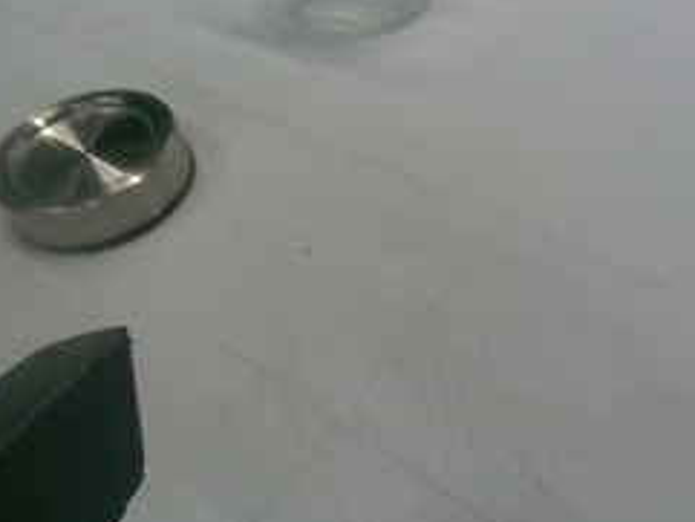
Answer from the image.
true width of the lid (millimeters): 65
